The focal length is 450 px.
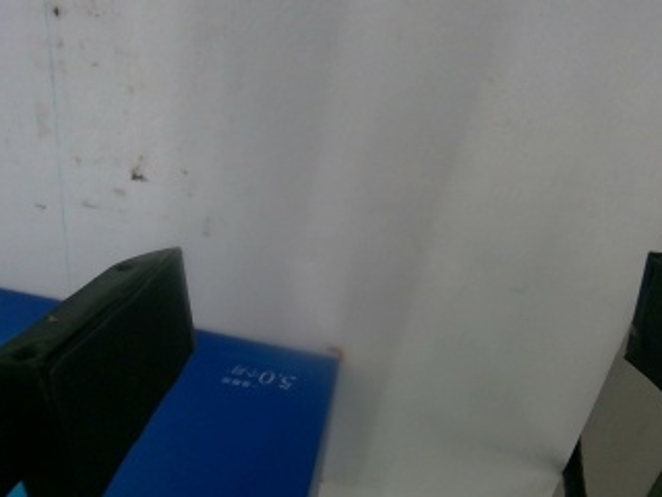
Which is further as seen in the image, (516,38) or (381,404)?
(381,404)

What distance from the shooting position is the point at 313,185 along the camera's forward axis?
215mm

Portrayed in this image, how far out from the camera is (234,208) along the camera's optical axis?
8.87 inches

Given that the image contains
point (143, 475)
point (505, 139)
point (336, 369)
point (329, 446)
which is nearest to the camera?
point (143, 475)

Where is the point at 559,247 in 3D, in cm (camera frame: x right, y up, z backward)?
(11.0, 0.0, -20.7)

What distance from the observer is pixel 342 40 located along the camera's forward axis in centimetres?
19.1

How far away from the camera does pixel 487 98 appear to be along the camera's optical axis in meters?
0.190

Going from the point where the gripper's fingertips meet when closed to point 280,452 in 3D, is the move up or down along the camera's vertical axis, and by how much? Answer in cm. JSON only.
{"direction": "down", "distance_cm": 7.5}

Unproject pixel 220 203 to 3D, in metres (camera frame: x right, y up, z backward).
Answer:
(-0.054, 0.022, -0.226)

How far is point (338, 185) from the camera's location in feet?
0.699

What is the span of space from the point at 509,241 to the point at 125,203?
19.1 centimetres

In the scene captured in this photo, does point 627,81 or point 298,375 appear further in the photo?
point 298,375

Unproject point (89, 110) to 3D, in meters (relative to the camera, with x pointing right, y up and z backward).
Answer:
(-0.113, 0.065, -0.219)

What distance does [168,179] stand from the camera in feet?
0.738

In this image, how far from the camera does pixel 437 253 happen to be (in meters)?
0.217

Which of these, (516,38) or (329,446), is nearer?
(516,38)

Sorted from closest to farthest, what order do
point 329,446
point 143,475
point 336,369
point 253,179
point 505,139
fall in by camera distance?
point 143,475 → point 505,139 → point 253,179 → point 336,369 → point 329,446

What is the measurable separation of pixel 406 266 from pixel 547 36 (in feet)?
0.386

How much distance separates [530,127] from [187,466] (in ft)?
0.645

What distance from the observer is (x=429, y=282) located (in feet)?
0.733

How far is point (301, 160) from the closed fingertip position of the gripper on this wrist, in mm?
115

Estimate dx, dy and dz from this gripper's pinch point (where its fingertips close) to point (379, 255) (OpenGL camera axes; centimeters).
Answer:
(0.6, 0.4, -11.0)

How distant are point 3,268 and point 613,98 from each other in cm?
31.8

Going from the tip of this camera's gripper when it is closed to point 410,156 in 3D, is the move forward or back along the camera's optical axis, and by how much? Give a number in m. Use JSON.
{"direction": "forward", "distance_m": 0.091}

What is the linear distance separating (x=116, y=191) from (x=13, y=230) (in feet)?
0.217

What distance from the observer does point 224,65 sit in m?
0.202

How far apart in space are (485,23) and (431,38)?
22 mm
